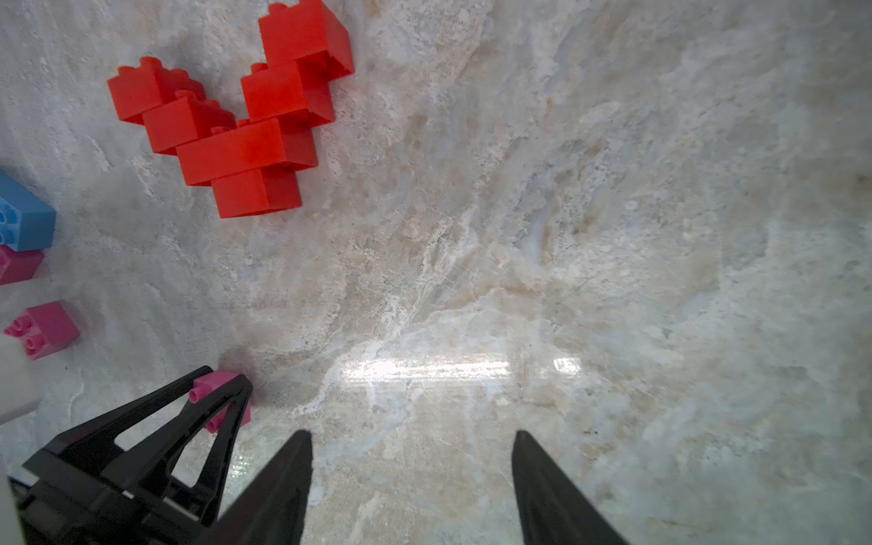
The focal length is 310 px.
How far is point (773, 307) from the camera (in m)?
0.15
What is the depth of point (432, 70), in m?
0.16
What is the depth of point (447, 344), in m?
0.19
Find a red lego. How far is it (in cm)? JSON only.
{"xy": [304, 35], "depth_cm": 13.7}
